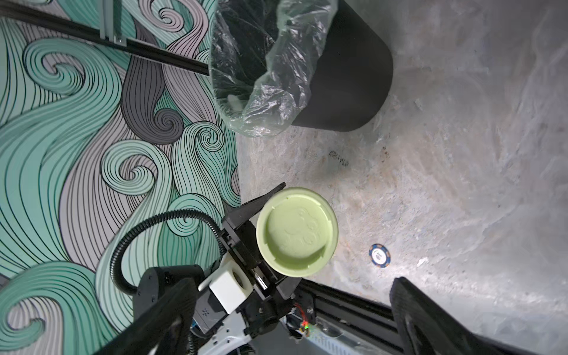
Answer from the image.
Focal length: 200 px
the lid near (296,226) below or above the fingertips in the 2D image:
above
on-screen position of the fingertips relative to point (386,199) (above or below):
below
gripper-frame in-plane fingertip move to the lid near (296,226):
6 millimetres to the right and 38 millimetres down
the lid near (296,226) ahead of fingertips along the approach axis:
88 millimetres
